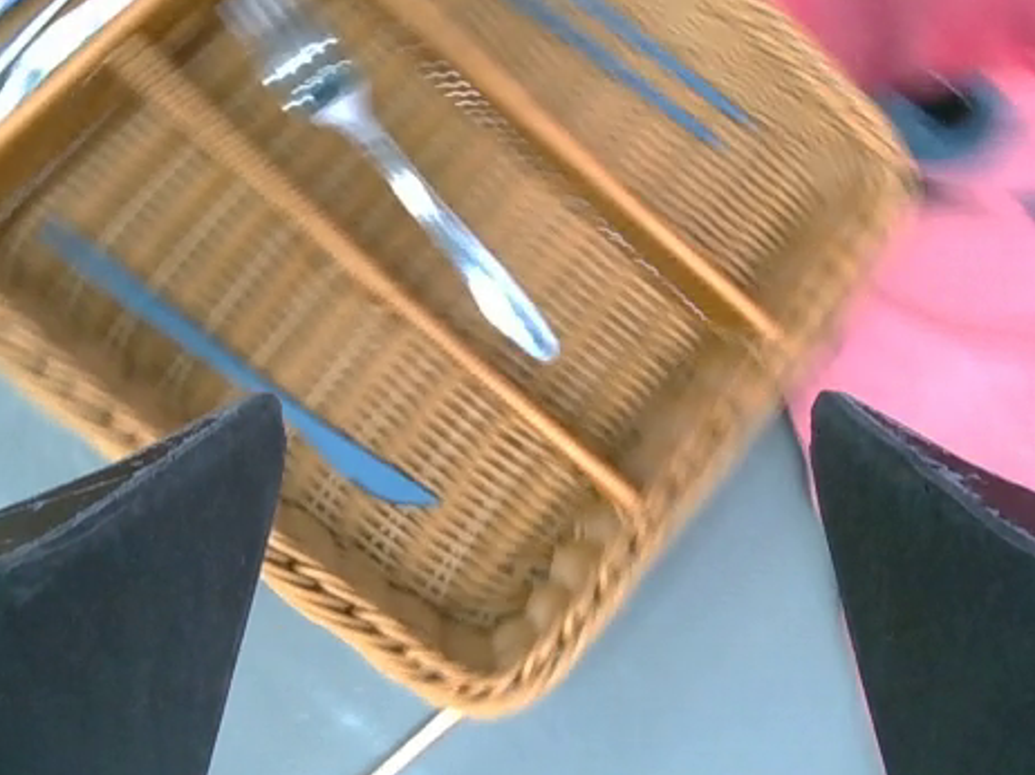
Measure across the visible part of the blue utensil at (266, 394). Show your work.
Actual size ≈ 18.2 cm
Endpoints: (43, 231), (417, 505)
Size in the image = √((417 − 43)² + (505 − 231)²) = 464 px
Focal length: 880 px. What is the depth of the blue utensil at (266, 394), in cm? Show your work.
Distance = focal length × actual size / size in the image = 880 × 18.2 / 464 = 34.5 cm
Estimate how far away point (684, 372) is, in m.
0.397
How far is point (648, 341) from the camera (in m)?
0.396
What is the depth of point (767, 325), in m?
0.349
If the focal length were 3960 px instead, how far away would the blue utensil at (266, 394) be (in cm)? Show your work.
Distance = focal length × actual size / size in the image = 3960 × 18.2 / 464 = 155.3 cm
